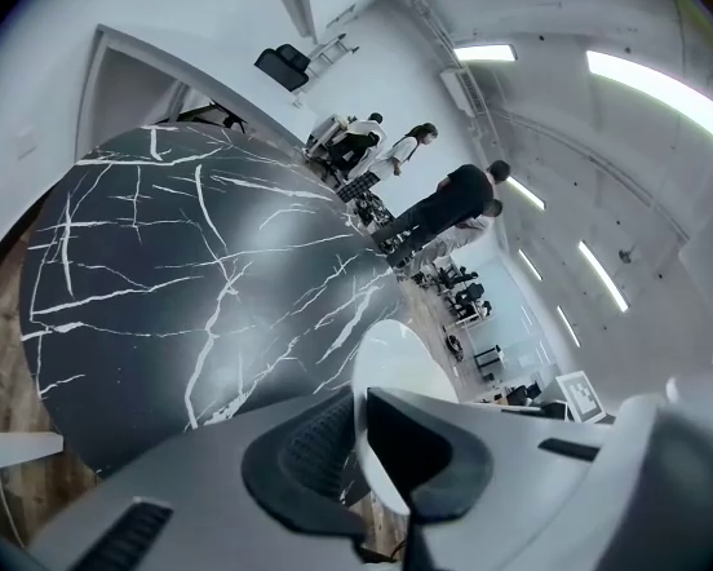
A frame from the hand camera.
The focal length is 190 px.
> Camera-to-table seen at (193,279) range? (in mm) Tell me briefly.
Around 182 mm.
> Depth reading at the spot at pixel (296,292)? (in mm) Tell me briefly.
296 mm from the camera.
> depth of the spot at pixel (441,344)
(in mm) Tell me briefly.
3237 mm or so.
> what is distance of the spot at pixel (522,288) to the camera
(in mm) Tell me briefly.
Maybe 4889 mm.
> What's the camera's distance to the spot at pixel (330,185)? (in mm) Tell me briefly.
Depth: 2919 mm.
